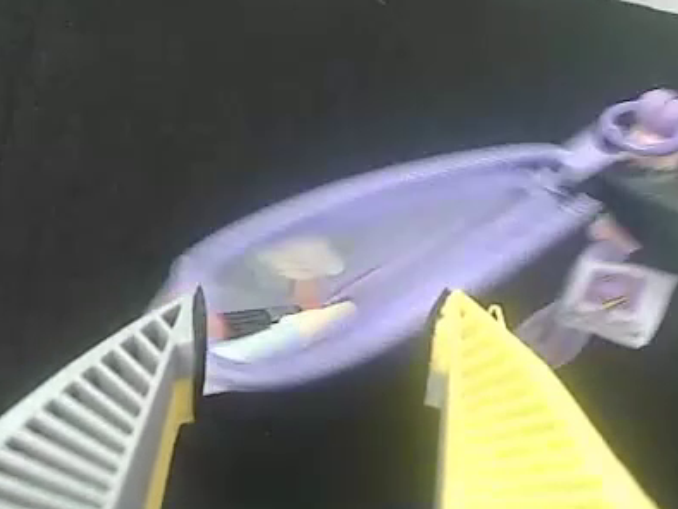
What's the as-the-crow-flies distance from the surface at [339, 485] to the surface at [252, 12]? approximately 28.1 cm
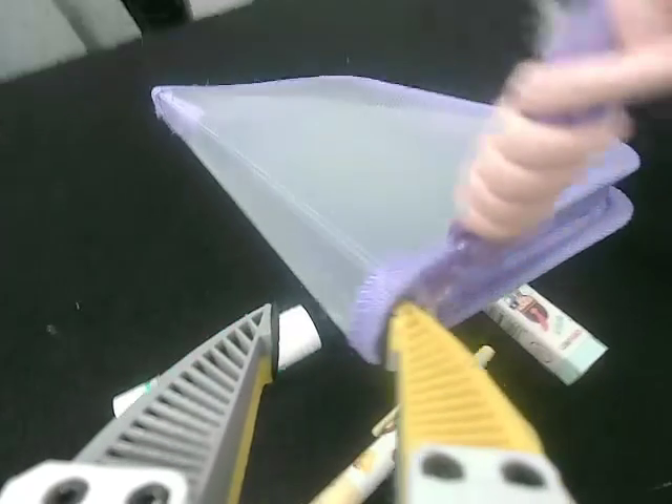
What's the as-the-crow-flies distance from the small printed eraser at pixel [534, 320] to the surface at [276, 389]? approximately 11.5 cm
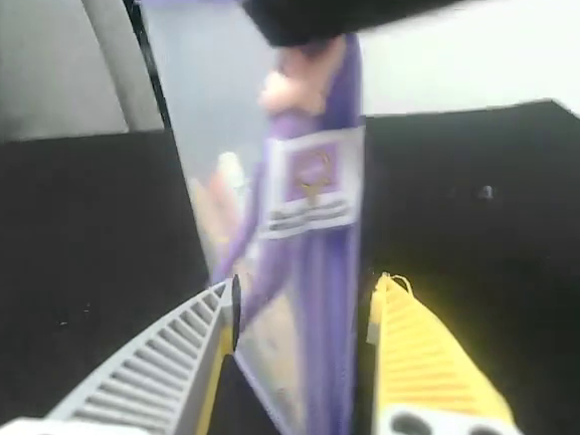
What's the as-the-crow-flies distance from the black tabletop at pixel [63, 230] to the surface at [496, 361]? approximately 33.9 cm
